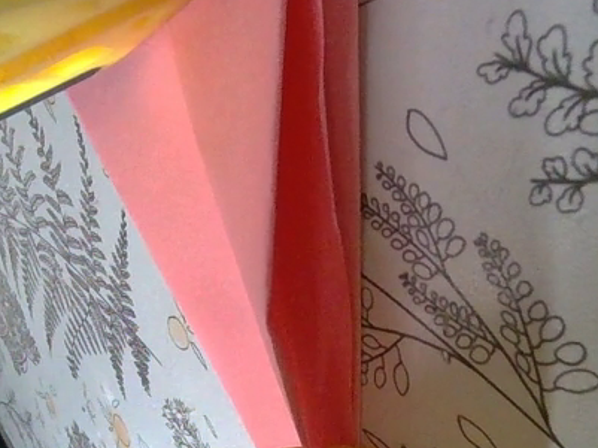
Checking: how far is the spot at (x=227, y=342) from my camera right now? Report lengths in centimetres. Its depth is about 10.7 centimetres.
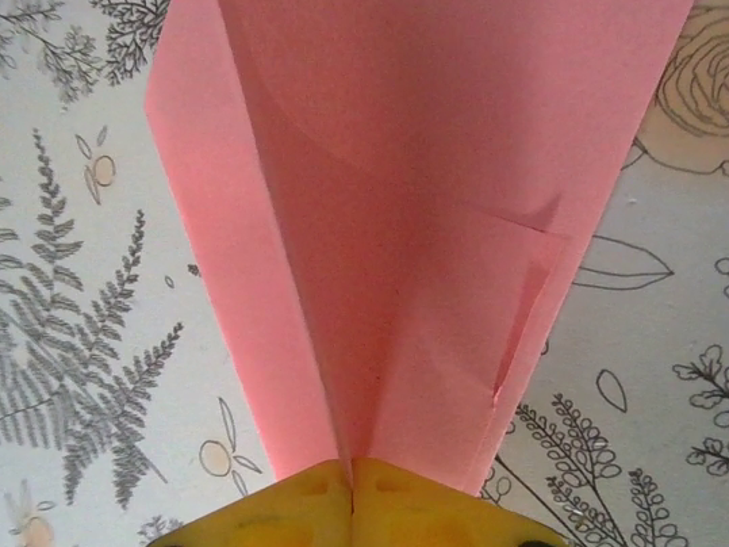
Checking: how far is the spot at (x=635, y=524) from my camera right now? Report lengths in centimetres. Its depth is about 8.4 centimetres.
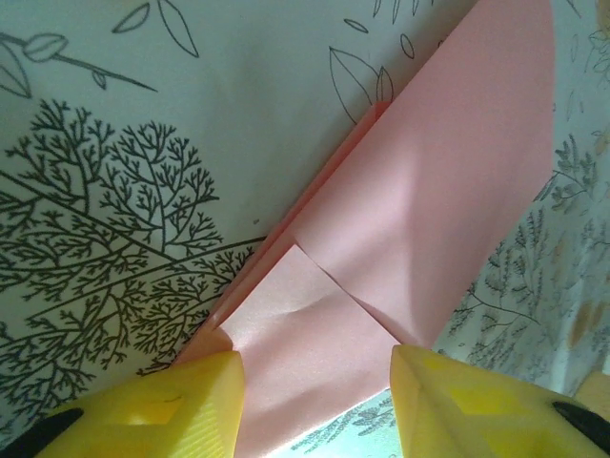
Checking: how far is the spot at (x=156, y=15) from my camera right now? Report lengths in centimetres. Its depth is about 6.3 centimetres.
